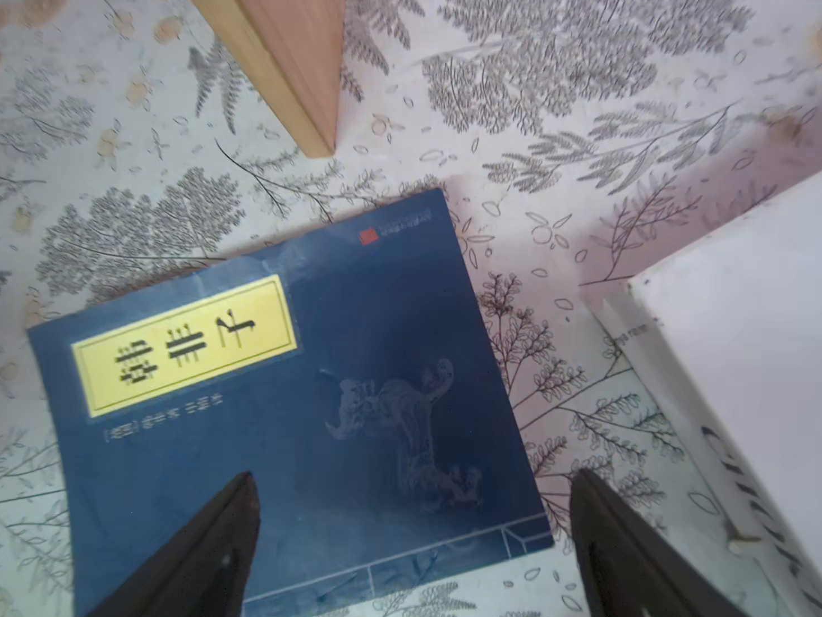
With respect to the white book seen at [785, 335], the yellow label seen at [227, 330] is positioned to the left in the frame.
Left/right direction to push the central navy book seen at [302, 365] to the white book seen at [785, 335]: right.
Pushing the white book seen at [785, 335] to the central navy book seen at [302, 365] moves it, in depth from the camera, farther
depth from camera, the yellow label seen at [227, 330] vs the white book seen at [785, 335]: farther
